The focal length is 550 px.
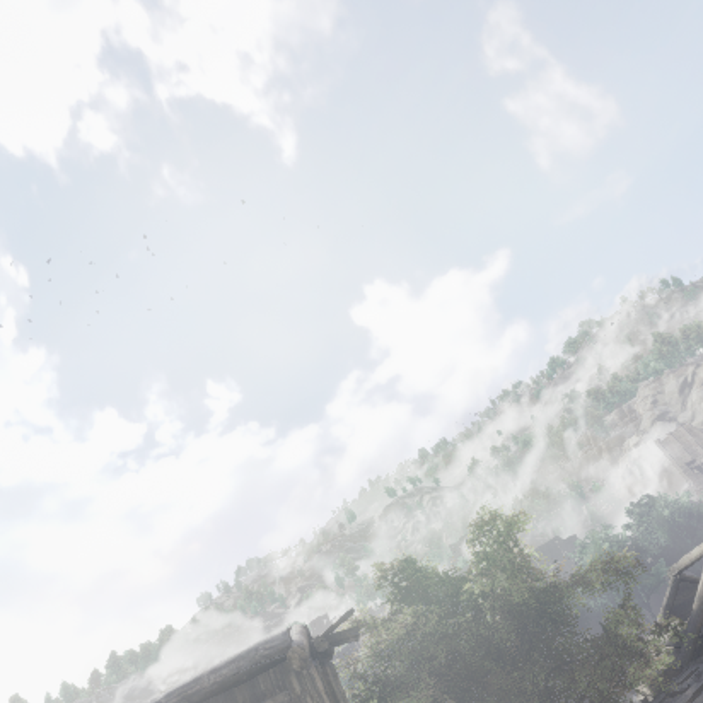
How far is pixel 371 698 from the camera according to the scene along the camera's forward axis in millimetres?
23304

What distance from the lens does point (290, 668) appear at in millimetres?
10822

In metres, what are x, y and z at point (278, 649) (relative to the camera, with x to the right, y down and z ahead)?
(-1.45, 5.69, 10.91)

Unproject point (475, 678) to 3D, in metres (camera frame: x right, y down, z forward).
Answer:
(4.34, 11.63, 20.70)

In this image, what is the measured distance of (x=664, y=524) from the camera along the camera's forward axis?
6474 cm

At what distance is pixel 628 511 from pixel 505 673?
63.2 meters

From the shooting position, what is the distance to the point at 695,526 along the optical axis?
211 ft

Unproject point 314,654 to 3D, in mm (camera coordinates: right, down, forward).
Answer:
(-886, 6749, 12763)

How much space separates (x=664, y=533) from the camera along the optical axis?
208ft

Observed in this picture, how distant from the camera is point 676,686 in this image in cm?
1982

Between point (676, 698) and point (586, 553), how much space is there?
4412 centimetres

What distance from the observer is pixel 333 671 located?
1341 centimetres

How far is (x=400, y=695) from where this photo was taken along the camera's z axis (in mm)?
20113

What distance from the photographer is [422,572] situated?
82.1 ft
